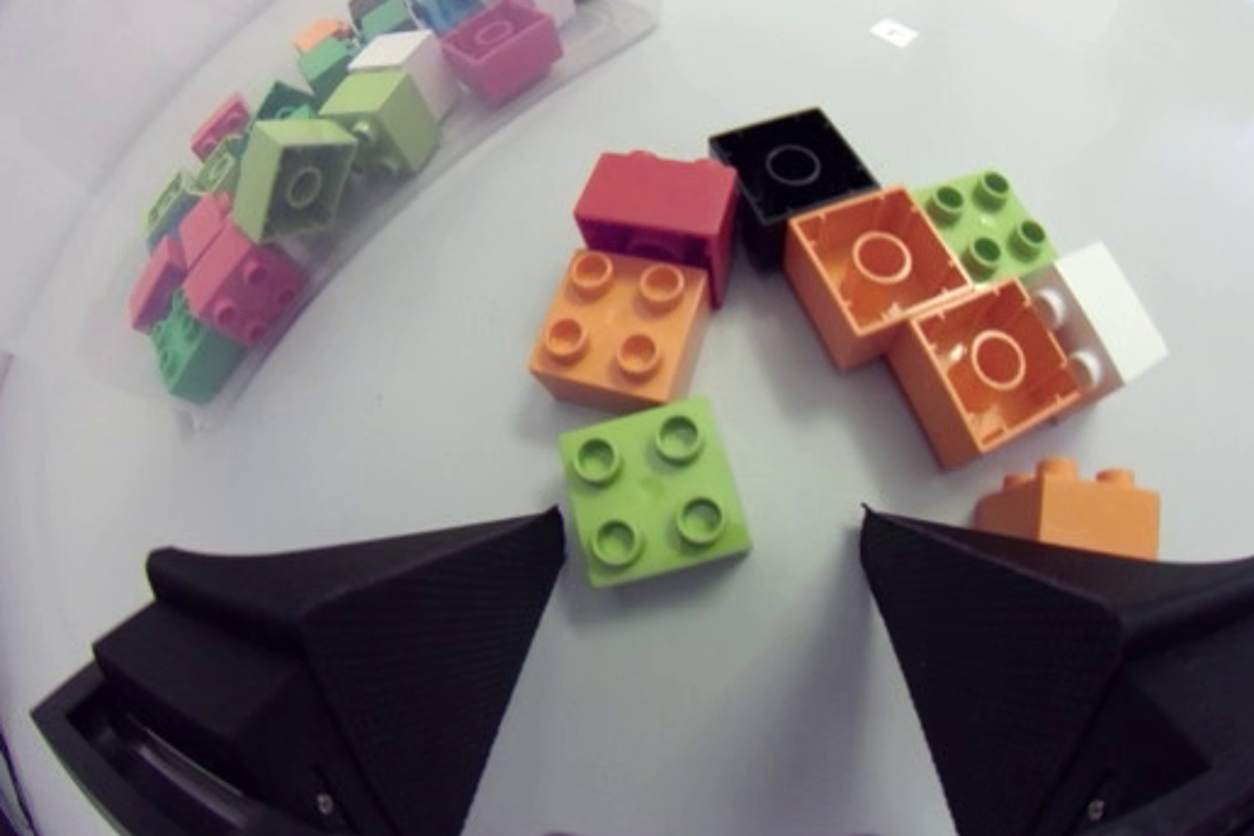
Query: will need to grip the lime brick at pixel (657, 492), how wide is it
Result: 1.2 in
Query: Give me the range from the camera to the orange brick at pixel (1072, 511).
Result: 3.3 in
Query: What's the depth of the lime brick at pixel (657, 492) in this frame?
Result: 4.0 in
